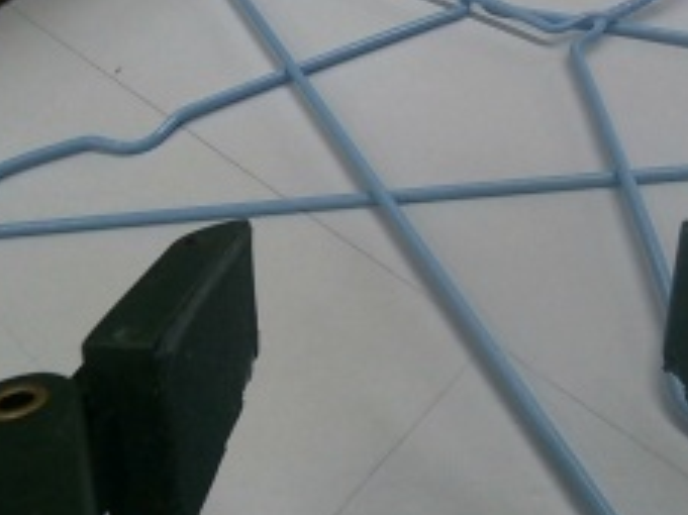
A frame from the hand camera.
Q: what depth is point column 4, row 265 at
(Unit: inches) Tell me briefly.
A: About 9.2 in.
Q: What's the depth to point column 134, row 77? (Unit: inches) Tell me briefly.
A: Maybe 11.1 in.
Q: Compute the depth of point column 610, row 92 in camera coordinates. (Unit: inches) Tell me briefly.
A: The depth is 9.5 in.
Q: What's the as-the-crow-flies distance from point column 225, row 171 to point column 43, row 343? (Unit: inches) Tell me briefly.
A: roughly 3.2 in
